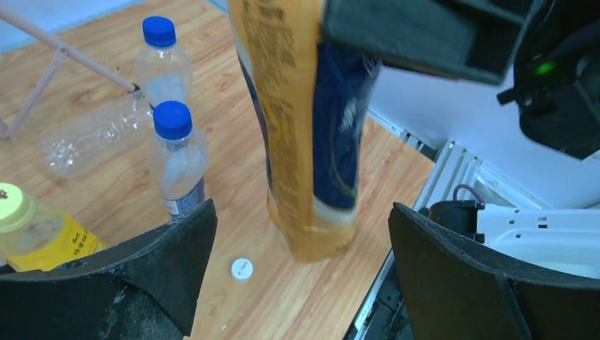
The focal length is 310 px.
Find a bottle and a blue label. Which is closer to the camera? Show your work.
Bottle: pixel (177, 157), depth ≈ 27.9 cm
Blue label: pixel (180, 205), depth ≈ 32.6 cm
Comparison: 27.9 < 32.6
Closer: bottle
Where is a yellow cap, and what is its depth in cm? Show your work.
Position in the image: (18, 205)
Endpoints: (17, 187), (17, 229)
Size in pixels = 229 - 187 = 42 px
Real size ≈ 2.9 cm
Distance = focal length * real size / size in pixels = 310 * 2.9 / 42 = 21.4 cm
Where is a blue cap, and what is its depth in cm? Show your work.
Position in the image: (173, 125)
Endpoints: (170, 101), (175, 139)
Size in pixels = sqrt((175 - 170)^2 + (139 - 101)^2) = 38 px
Real size ≈ 3.2 cm
Distance = focal length * real size / size in pixels = 310 * 3.2 / 38 = 26.1 cm
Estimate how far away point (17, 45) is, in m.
0.52
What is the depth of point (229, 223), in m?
0.46
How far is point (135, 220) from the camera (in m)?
0.42
